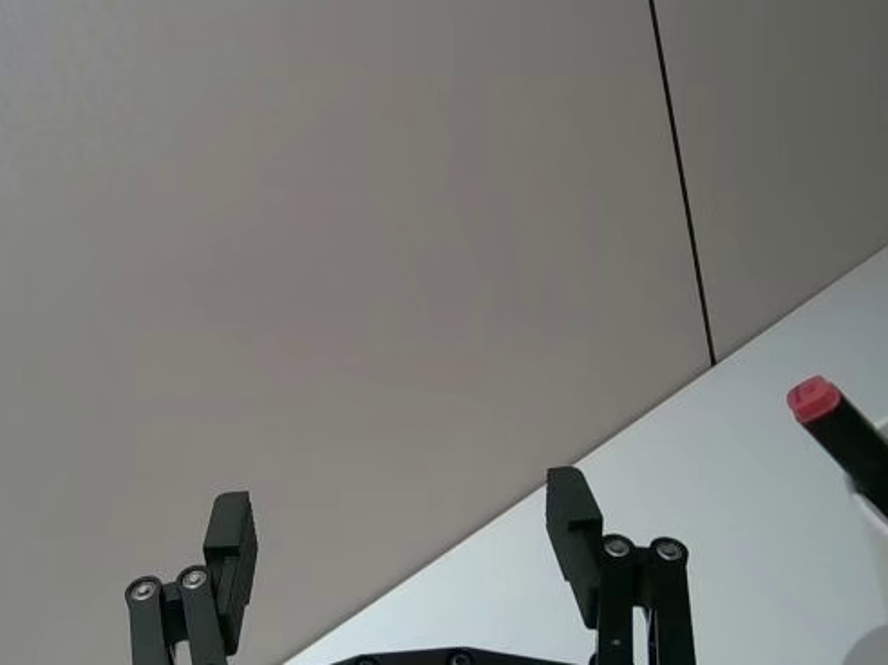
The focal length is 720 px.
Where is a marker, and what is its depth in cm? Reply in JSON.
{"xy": [878, 467], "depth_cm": 20.2}
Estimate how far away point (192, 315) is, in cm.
31.9
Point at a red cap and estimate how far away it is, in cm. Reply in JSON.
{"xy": [812, 400], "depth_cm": 20.3}
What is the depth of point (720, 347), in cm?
50.6
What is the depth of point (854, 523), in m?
0.350
